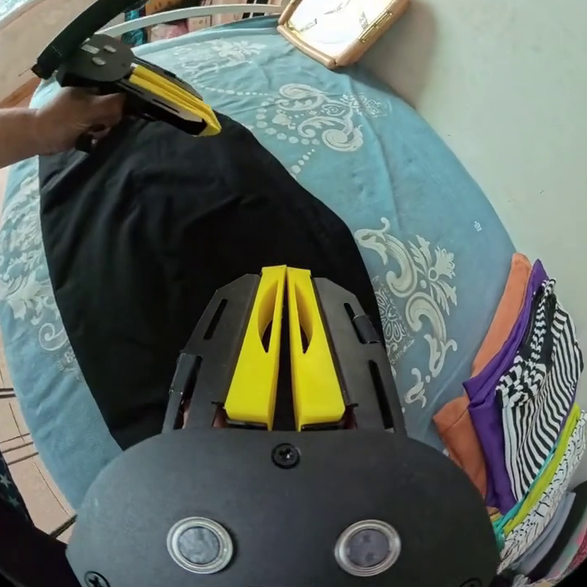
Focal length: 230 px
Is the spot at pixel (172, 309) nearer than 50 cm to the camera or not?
Yes.

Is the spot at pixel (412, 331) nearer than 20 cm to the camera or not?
No.

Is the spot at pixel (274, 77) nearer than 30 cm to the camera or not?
No.

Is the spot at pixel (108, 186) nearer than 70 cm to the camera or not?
Yes.

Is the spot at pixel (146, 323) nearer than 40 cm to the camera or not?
Yes.

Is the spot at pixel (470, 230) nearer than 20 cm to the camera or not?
No.

